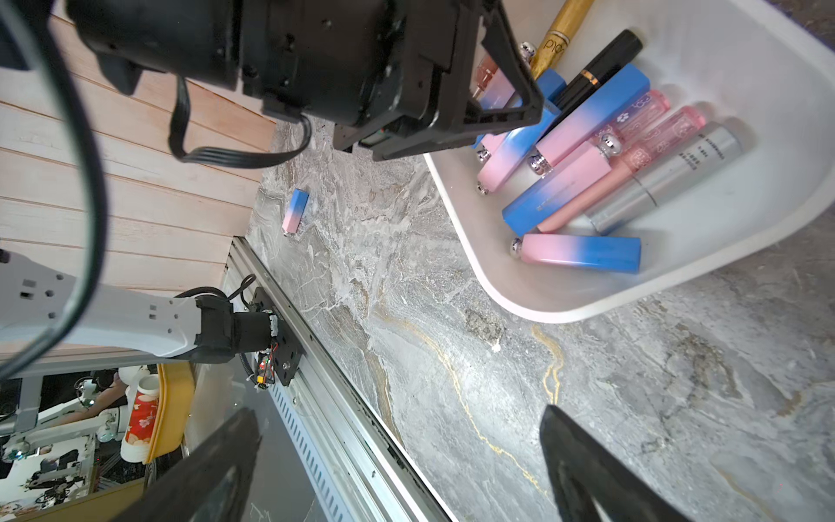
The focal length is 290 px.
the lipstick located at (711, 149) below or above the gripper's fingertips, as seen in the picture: Above.
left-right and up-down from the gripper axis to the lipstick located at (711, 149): Right: 6.8 inches, then up: 2.6 inches.
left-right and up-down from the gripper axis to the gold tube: Right: 4.7 inches, then up: 5.2 inches.
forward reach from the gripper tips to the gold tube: 8.4 inches.
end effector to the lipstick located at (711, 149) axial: 4.4 inches.
